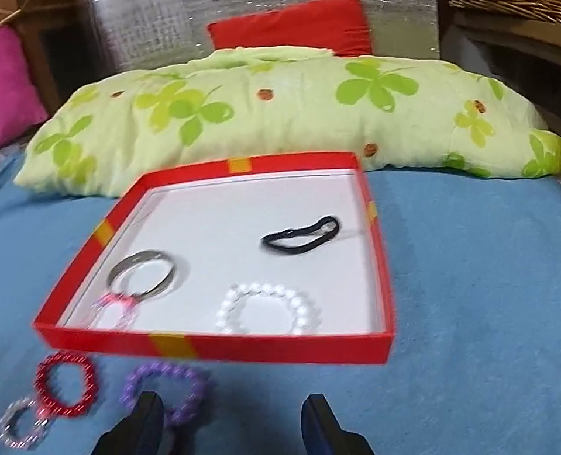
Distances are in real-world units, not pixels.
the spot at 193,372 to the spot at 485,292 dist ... 232 millimeters
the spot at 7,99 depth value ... 644 millimeters
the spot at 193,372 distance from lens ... 208 millimeters
